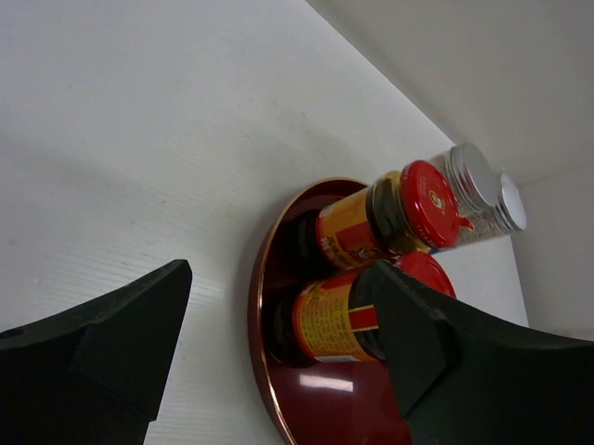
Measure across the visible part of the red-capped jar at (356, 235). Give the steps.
Actual span ≈ 13.3 cm
Edge pixels: (298, 260), (453, 195)
Span in the image = sqrt((453 - 298)^2 + (260 - 195)^2) = 168 px
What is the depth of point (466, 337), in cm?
7.2
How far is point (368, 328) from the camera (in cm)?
20.5
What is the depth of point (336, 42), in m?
0.516
